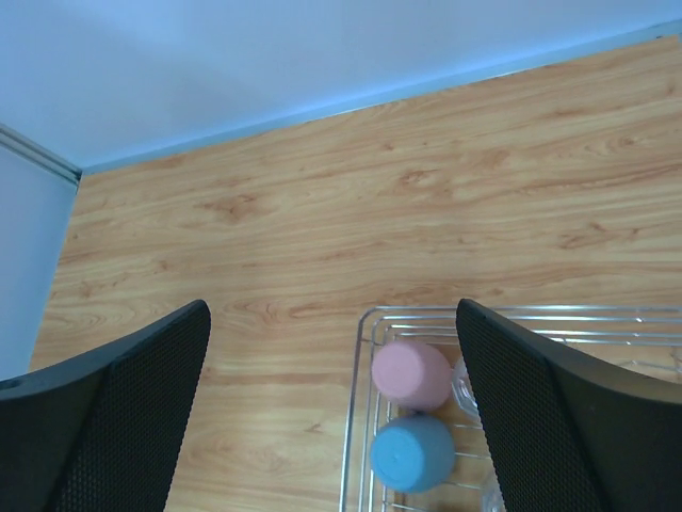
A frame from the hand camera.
nearest to cam (the blue cup near 412,448|the dish rack) = The blue cup.
the pink cup near 410,372 camera range = 389 mm.
width of the blue cup near 412,448 = 69 mm.
